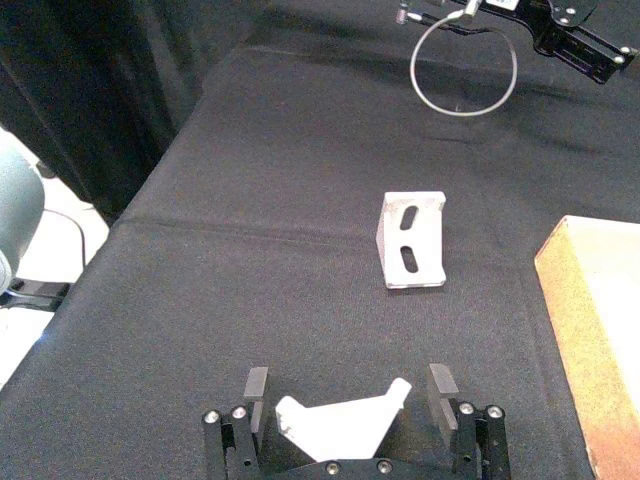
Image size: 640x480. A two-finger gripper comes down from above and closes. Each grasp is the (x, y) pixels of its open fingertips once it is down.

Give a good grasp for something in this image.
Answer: [[362, 245], [452, 241]]

